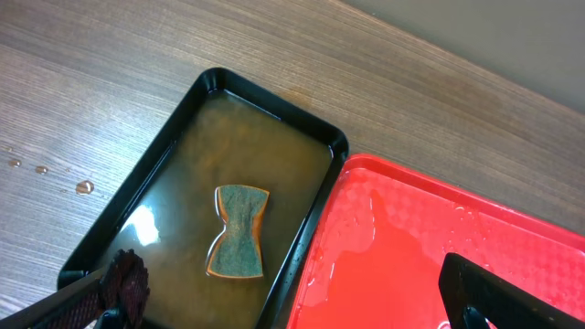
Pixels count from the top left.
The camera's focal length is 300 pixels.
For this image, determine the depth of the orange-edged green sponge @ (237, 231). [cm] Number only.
29.4
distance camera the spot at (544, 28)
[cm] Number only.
38.9
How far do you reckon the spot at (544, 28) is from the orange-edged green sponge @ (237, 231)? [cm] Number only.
46.9
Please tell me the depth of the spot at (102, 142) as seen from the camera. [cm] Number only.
32.3
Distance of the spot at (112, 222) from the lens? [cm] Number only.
29.3
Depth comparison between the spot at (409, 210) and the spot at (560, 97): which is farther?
spot at (560, 97)
